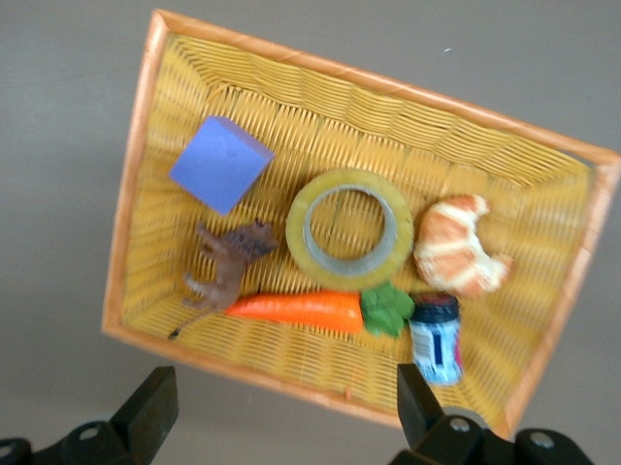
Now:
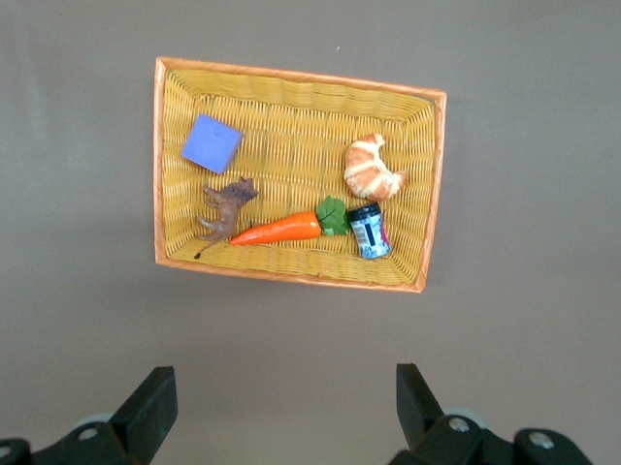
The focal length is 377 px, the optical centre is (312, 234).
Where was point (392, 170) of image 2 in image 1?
[490, 253]
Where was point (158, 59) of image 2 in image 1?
[157, 13]
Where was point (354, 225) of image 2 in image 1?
[415, 327]
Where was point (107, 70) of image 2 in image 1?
[88, 18]
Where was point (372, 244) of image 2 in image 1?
[437, 363]
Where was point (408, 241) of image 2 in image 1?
[491, 365]
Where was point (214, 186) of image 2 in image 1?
[216, 226]
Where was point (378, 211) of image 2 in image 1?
[458, 315]
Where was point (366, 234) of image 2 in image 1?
[431, 348]
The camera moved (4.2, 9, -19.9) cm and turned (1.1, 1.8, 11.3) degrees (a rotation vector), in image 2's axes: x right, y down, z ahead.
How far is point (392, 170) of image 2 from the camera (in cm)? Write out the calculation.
Same point in image 1: (490, 253)
Lens distortion: small
Corrected for the turn = (490, 253) rotated by (-1.1, -1.8, -11.3) degrees = (477, 226)
Disparity in x = 477 - 392 = 85 px
Pixels from centre = 477 - 312 = 165 px
Depth = (focal length * move right - pixels from centre * move ahead) / disparity = (377 * 4.2 - 165 * (-19.9)) / 85 = (1583.4 - (-3283.5)) / 85 = 4866.9 / 85 = 57.3 cm
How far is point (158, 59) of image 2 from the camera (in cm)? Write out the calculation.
Same point in image 1: (157, 13)
Lens distortion: small
Corrected for the turn = (157, 13) rotated by (-1.1, -1.8, -11.3) degrees = (105, 55)
Disparity in x = 105 - 158 = -53 px
Pixels from centre = 105 - 312 = -207 px
Depth = (focal length * move right - pixels from centre * move ahead) / disparity = (377 * 4.2 - (-207) * (-19.9)) / (-53) = (1583.4 - 4119.3) / (-53) = -2535.9 / (-53) = 47.8 cm
